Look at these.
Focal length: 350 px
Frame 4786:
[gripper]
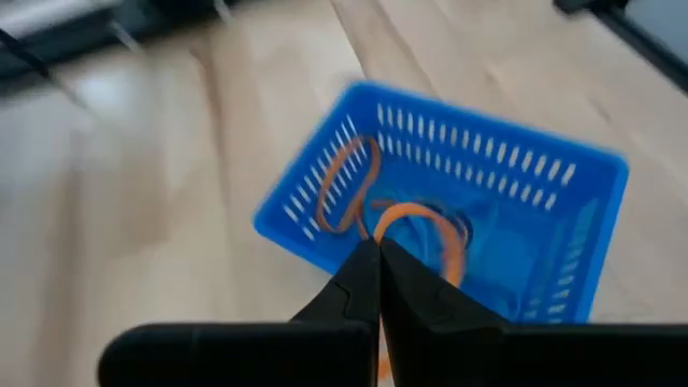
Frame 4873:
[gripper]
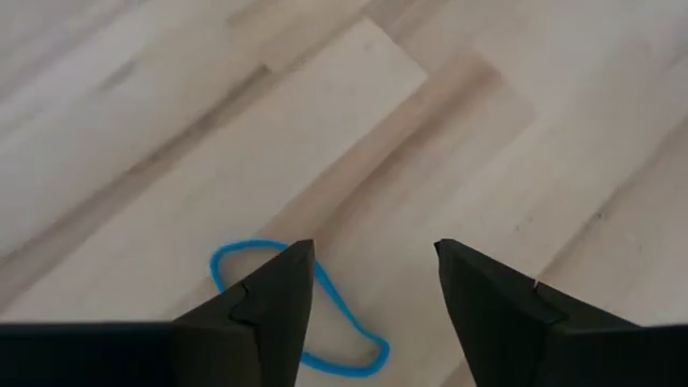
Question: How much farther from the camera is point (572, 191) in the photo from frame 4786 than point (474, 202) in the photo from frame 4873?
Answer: 1.4 inches

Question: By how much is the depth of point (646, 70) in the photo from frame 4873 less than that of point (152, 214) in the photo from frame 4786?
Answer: 4.1 inches

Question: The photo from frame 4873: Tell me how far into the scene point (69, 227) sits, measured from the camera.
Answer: 5.4 inches

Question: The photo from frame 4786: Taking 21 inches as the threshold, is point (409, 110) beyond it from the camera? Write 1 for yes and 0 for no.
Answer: 0

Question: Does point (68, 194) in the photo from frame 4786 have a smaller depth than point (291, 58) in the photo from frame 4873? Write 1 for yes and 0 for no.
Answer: 0

